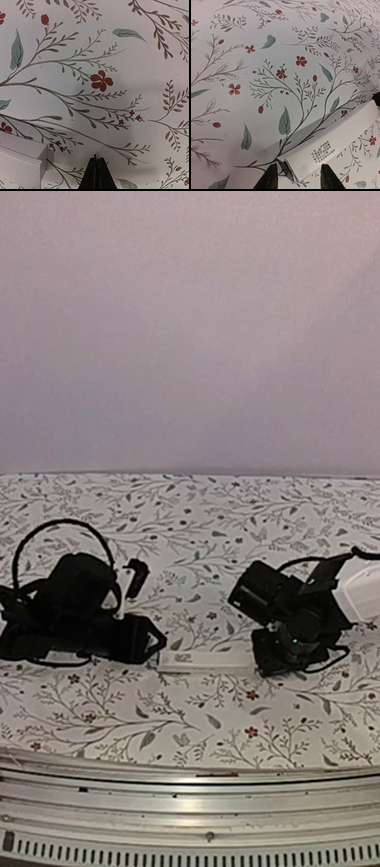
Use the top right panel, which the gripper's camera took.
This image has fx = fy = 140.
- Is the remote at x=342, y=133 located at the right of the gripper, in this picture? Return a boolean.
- True
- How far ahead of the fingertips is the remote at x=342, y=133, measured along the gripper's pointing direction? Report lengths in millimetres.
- About 57 mm.
